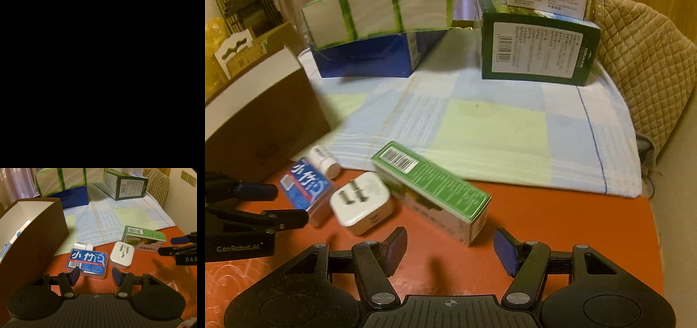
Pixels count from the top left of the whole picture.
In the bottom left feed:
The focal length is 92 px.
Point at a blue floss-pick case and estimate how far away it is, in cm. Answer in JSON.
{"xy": [87, 263], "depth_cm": 18.2}
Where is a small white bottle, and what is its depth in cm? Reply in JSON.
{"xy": [84, 245], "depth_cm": 21.2}
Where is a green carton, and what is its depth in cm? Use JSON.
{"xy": [144, 238], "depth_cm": 19.6}
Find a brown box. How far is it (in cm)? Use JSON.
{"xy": [35, 241], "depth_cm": 14.7}
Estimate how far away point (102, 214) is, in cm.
31.5
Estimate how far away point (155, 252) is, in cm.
22.7
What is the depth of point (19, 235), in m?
0.11
